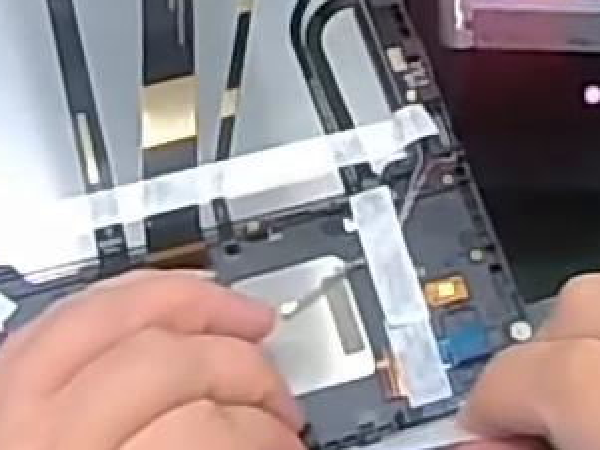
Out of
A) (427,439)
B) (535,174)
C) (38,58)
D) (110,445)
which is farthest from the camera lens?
(535,174)

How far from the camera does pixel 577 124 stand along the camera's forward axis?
367 mm

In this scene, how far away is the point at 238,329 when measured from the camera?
257mm

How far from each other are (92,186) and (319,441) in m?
0.086

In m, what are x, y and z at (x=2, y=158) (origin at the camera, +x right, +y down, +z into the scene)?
(-0.075, -0.017, 0.305)

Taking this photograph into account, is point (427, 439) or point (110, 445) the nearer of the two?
point (110, 445)

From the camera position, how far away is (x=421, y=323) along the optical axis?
0.278 metres

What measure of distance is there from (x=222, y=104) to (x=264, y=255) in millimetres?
44

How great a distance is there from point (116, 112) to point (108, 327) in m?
0.086

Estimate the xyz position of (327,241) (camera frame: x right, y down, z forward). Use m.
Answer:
(0.007, 0.004, 0.290)

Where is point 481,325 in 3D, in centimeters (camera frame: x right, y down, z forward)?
(4.2, 2.3, 27.8)

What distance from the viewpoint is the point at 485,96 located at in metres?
0.374

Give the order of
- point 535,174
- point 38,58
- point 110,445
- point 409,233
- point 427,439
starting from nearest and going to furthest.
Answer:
1. point 110,445
2. point 427,439
3. point 409,233
4. point 38,58
5. point 535,174

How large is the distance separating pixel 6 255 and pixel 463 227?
0.359 ft

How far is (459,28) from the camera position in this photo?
340 millimetres

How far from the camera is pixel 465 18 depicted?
1.116ft

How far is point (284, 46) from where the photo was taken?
0.317m

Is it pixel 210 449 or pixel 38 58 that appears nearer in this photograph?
pixel 210 449

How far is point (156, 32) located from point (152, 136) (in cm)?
3.3

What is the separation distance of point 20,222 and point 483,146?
14.8cm

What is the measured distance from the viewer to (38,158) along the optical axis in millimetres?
304

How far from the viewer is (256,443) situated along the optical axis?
0.760 ft

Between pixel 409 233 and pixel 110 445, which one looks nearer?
pixel 110 445
